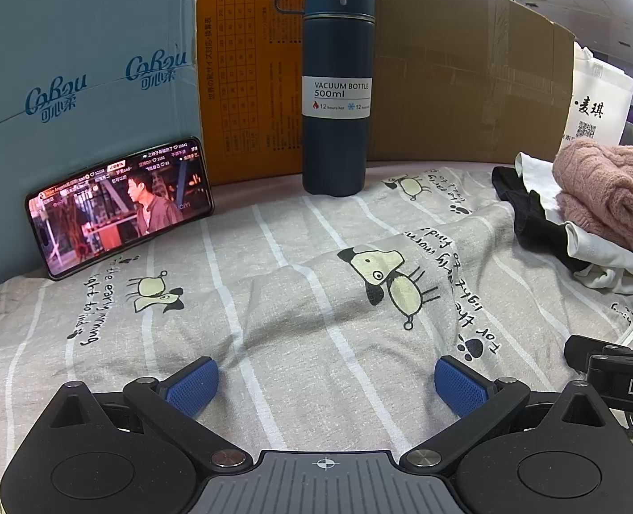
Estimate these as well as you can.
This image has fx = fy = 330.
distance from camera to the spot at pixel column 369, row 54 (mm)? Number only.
260
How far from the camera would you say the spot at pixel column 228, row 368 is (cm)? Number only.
14.3
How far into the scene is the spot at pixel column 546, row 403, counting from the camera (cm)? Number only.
7.4
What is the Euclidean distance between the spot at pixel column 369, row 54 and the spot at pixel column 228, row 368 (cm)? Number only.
27.6
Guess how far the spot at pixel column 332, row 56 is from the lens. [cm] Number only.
24.9
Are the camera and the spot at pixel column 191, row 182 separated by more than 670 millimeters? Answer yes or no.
No
